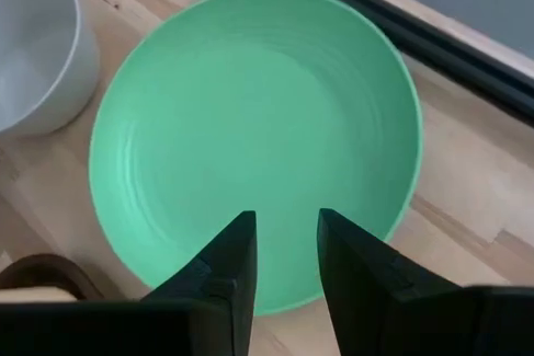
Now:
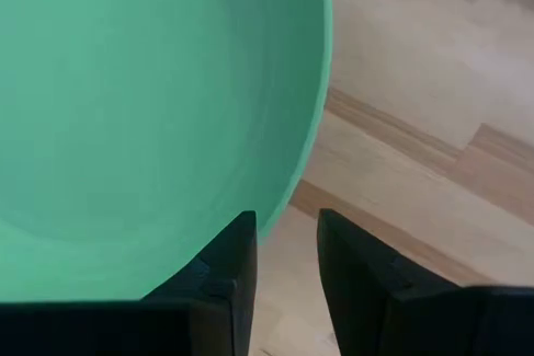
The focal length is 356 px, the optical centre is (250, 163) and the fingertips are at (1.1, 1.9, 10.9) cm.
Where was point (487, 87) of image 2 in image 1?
[507, 207]
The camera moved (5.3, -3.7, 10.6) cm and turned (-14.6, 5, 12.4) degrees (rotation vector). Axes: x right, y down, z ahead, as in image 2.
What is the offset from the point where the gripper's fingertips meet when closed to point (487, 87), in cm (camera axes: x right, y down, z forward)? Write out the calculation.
Match in image 1: (507, 207)
Lens distortion: small, but there's too little parallax to triangulate reliably
Depth by eye ≈ 14.3 cm
Right of the camera = (x − centre x) × depth ÷ focal length = (487 − 250) × 14.3 ÷ 356 = 9.5 cm
Down from the camera = (y − centre y) × depth ÷ focal length = (87 − 163) × 14.3 ÷ 356 = -3.1 cm
Offset = (right, down, depth) − fingertips = (9.5, -3.1, 14.3) − (1.1, 1.9, 10.9) = (8.4, -5.0, 3.4) cm
If I closed now, would that point be between the fingertips? no
